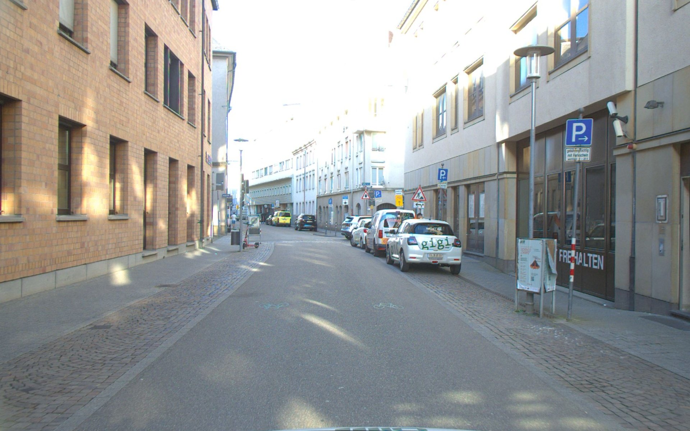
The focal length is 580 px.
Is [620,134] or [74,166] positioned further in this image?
[74,166]

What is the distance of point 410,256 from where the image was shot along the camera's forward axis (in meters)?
16.3

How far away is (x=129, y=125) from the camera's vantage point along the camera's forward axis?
54.6 ft

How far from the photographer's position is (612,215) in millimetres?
12840

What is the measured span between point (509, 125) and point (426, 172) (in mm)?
11410

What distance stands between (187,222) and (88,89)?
10.8 metres

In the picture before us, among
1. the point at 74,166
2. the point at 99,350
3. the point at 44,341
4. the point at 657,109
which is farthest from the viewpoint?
the point at 74,166

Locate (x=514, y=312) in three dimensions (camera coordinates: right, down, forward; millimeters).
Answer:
(2810, 1644, 9960)

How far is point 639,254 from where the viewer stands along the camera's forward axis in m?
10.9

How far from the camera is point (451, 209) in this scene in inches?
998

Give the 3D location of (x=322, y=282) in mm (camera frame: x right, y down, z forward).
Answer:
(-635, 1544, 13273)

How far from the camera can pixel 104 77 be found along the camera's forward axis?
48.2 ft

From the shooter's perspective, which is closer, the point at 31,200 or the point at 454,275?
the point at 31,200

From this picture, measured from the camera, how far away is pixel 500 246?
64.0 ft

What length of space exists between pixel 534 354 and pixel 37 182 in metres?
9.60

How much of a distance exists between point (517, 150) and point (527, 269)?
966 cm

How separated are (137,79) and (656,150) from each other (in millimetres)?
14024

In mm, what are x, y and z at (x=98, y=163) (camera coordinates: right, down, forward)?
(-6250, -1156, 14378)

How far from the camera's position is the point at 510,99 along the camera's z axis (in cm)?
1821

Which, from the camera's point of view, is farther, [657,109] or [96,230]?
[96,230]

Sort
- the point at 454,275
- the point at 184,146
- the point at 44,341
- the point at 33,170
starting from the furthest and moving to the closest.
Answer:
the point at 184,146
the point at 454,275
the point at 33,170
the point at 44,341

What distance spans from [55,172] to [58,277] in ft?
6.84

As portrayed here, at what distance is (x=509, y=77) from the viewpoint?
18622mm
